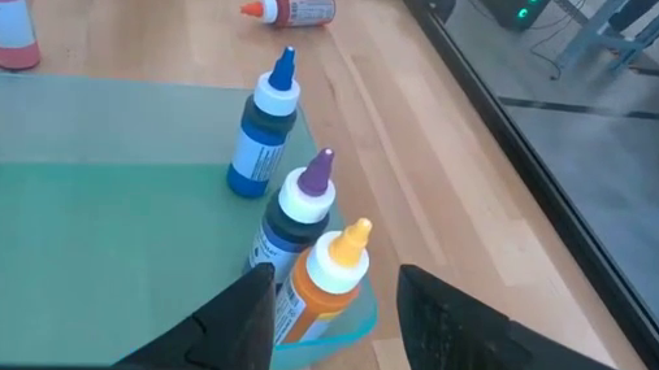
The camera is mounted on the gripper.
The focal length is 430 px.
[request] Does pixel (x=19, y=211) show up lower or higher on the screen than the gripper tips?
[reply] Higher
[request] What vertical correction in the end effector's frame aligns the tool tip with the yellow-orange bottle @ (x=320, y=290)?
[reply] Down by 47 mm
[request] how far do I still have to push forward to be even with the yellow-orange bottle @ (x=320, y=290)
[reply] Roughly 82 mm
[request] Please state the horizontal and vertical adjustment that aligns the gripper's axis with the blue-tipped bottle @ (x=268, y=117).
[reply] Left by 28 mm and up by 22 mm
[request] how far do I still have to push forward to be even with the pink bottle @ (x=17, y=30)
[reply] Roughly 246 mm
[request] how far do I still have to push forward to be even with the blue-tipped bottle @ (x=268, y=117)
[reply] Roughly 177 mm
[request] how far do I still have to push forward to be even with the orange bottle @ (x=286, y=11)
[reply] Roughly 421 mm
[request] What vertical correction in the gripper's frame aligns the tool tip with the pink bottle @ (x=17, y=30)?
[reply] Up by 78 mm
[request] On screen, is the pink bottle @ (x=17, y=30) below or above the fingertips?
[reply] Above
